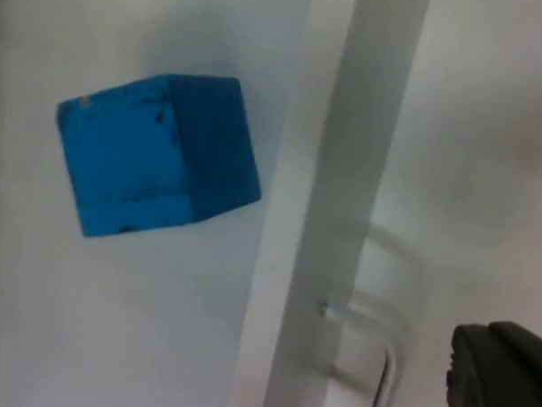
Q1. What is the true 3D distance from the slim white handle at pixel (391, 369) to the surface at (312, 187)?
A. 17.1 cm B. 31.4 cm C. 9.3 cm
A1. C

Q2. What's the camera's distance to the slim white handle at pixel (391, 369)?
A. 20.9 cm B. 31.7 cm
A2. A

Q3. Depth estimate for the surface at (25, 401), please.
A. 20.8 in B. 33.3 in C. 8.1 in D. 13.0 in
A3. D

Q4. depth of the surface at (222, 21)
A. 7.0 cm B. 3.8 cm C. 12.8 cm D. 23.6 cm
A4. D

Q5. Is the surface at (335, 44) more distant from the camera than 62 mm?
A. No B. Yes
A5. B

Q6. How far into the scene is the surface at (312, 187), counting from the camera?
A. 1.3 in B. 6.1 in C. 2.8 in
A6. B

